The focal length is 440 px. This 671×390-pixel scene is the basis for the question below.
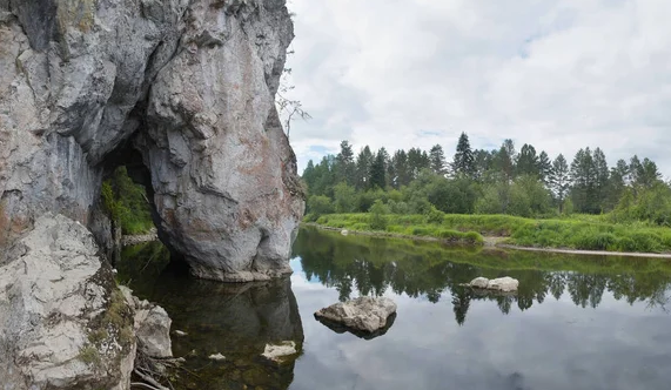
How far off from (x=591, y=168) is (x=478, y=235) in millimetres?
44152

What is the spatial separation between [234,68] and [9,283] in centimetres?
1398

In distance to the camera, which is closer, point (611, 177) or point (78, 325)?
point (78, 325)

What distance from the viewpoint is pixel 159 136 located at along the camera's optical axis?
19327 millimetres

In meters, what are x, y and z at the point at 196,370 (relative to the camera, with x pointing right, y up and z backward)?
(-3.30, -4.18, -10.35)

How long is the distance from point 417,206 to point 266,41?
143 ft

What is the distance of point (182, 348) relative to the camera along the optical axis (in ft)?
38.4

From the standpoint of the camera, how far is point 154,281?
2032 cm

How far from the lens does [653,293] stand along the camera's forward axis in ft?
72.7

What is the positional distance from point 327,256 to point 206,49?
20.2 meters

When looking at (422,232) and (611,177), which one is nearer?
(422,232)

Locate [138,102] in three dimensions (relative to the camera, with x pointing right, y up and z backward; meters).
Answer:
(-8.33, 3.89, -18.29)

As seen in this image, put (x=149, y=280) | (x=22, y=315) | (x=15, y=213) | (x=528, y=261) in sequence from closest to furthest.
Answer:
(x=22, y=315)
(x=15, y=213)
(x=149, y=280)
(x=528, y=261)

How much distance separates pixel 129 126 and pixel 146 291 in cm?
715

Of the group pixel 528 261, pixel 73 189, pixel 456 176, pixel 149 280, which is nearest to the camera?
pixel 73 189

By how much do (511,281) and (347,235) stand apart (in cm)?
3639

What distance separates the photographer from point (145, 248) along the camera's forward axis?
33947mm

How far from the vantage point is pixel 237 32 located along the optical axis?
1988 centimetres

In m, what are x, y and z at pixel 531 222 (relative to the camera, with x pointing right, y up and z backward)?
(20.52, -2.89, -45.65)

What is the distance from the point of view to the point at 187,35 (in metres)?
17.6

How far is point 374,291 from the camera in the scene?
2158 centimetres

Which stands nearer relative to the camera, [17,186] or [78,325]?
[78,325]

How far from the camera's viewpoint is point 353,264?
1189 inches
